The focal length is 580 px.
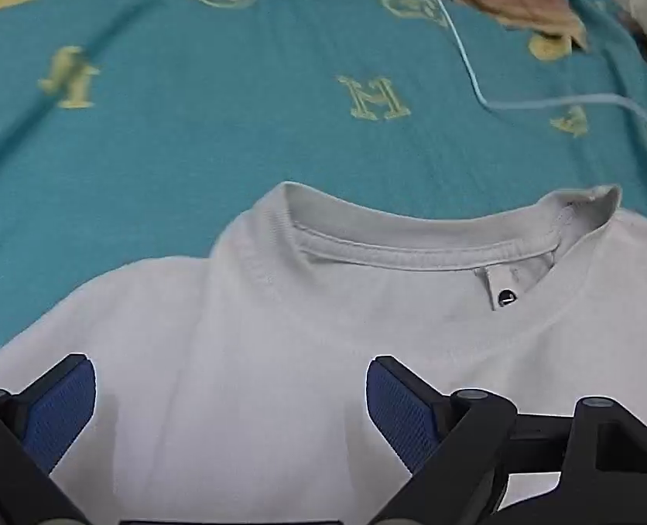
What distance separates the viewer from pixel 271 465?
16.2cm

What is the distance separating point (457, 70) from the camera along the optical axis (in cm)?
41.8

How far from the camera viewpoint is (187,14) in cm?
39.5

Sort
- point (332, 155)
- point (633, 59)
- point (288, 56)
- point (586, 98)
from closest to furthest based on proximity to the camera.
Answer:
1. point (332, 155)
2. point (288, 56)
3. point (586, 98)
4. point (633, 59)

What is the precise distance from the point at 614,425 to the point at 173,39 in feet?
1.18

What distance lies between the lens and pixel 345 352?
0.646 feet

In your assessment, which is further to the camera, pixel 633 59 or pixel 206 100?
pixel 633 59

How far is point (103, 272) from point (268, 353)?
0.08 m

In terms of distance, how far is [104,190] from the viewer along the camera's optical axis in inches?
9.99

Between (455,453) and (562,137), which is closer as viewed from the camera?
(455,453)

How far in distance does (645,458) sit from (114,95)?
311mm

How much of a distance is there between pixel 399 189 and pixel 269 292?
0.12 metres

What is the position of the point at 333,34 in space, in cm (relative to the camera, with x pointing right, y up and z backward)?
(1.1, 17.1, -41.2)

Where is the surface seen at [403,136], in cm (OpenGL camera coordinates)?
(4.9, 7.4, -33.5)

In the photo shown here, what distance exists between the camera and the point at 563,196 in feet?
0.94

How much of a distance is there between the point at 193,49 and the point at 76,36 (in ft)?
0.27

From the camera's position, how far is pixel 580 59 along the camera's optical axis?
0.53 metres

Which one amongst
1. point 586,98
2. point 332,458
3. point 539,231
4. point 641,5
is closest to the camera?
point 332,458

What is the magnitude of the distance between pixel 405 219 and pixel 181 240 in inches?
3.86

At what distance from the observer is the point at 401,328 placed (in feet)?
0.71

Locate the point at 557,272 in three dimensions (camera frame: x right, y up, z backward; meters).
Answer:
(0.111, -0.006, -0.257)

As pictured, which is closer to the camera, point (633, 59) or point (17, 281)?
point (17, 281)

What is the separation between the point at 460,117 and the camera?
1.202 feet
